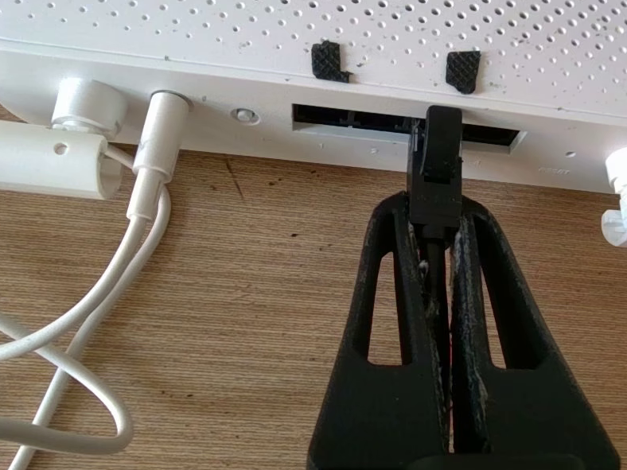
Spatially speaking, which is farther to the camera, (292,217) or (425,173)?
(292,217)

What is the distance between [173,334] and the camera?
13.7cm

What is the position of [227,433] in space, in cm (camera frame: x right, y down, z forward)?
(-2.0, 4.8, 12.9)

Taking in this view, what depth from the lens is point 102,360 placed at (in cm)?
13.4

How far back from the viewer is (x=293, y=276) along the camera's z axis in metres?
0.142

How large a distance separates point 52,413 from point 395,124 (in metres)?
0.107

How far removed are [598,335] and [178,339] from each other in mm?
116

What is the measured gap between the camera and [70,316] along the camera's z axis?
0.387 ft

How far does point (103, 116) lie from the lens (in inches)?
4.99

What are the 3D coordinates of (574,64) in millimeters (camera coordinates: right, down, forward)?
(65, -43, 120)

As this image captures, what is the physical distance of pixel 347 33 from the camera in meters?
0.121

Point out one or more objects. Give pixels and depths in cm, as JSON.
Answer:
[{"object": "router", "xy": [354, 12], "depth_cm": 12.2}]

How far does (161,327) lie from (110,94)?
0.058 meters

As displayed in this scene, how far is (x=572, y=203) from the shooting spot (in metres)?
0.153

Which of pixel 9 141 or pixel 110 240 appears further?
pixel 110 240

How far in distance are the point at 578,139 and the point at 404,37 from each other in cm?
5.2

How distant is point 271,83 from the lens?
11.8 cm
